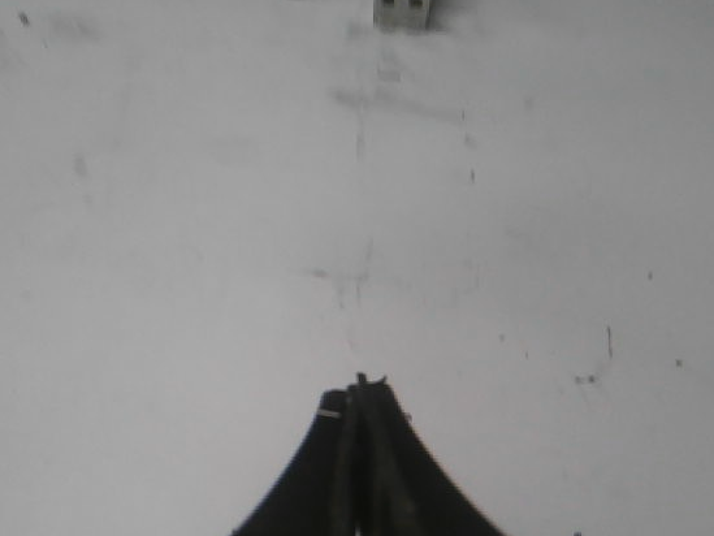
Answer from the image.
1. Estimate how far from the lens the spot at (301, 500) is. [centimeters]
7.8
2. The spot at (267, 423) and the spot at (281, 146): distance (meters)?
0.166
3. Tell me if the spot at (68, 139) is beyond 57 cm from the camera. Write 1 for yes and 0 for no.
0
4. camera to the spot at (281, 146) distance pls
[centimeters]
38.0
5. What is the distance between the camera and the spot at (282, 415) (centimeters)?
30.0
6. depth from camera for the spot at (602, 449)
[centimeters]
30.4
